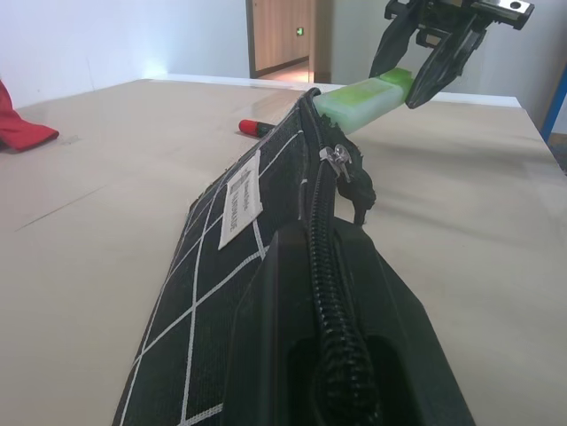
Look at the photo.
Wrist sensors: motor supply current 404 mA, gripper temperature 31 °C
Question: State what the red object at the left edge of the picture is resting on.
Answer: The red object is resting on the pale tabletop.

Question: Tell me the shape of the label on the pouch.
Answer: Rectangular

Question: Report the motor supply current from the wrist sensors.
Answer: The motor supply current is 404 mA.

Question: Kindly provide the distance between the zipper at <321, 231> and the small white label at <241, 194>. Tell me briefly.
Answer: Just about 96 mm.

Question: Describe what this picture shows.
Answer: A robot gripper holds a black zippered pouch with a white grid pattern over a pale tabletop, while another gripper holds a green and white object at the pouch's far end.

